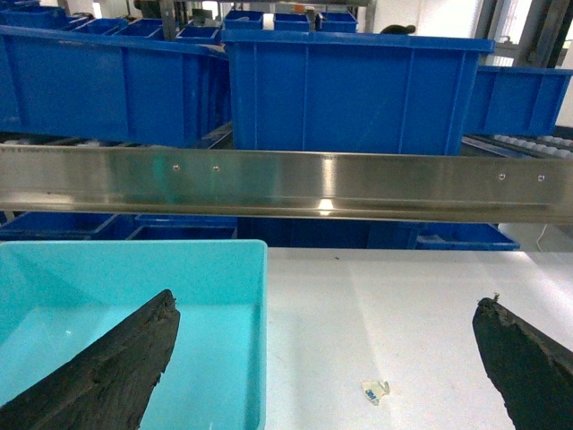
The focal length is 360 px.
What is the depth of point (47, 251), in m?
0.43
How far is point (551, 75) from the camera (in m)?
0.87
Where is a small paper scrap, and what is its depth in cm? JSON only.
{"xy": [376, 391], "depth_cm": 37.7}
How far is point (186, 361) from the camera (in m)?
0.40
